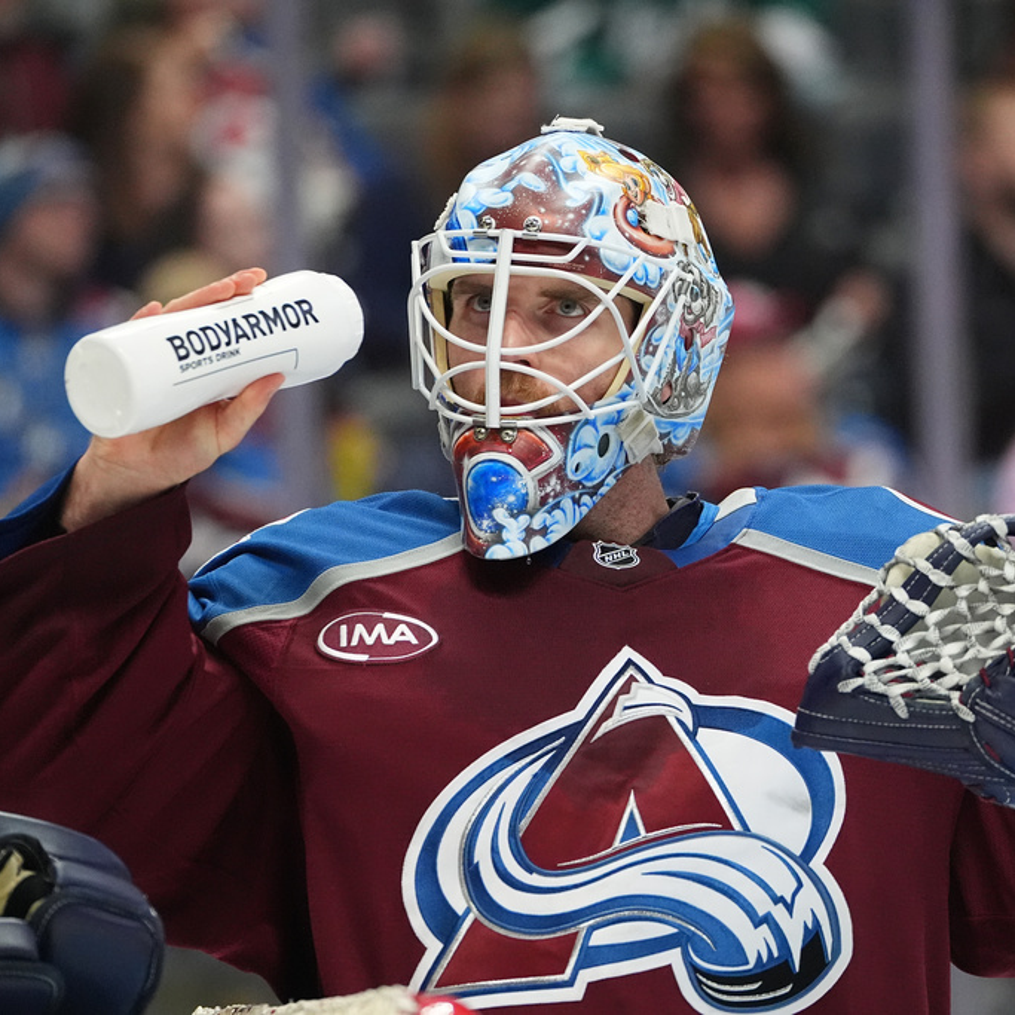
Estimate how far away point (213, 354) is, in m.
10.291
